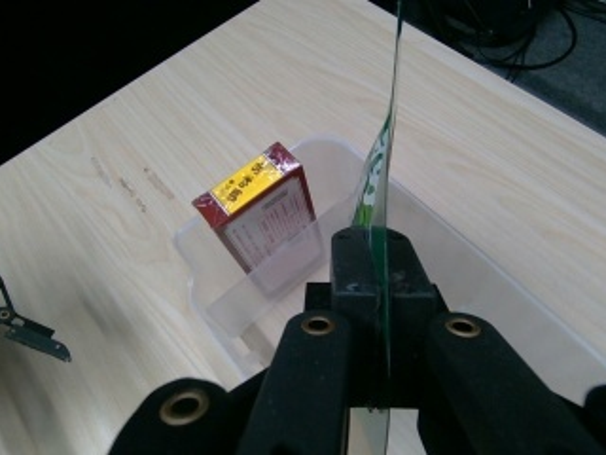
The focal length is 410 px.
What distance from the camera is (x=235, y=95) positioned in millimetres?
433

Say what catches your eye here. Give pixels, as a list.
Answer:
- clear plastic bin [455,275]

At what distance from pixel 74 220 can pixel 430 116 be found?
344 mm

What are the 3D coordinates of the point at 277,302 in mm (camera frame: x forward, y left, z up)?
(321, 19, -58)

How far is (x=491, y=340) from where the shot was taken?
0.210ft

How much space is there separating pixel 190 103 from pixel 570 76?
1.280 metres

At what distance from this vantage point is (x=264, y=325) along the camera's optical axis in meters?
0.315

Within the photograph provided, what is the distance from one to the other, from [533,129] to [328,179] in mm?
204

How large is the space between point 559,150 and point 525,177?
0.142 ft

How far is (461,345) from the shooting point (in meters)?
0.063

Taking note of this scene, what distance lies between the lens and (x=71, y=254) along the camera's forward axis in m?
0.371

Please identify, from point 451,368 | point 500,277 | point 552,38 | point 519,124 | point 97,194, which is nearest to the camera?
point 451,368

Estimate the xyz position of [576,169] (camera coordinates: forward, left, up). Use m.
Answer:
(0.335, -0.232, 0.049)

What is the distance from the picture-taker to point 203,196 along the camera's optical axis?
8.74 inches

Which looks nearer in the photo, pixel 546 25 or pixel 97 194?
pixel 97 194

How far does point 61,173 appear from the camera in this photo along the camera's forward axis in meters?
0.418

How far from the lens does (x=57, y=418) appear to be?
0.307m
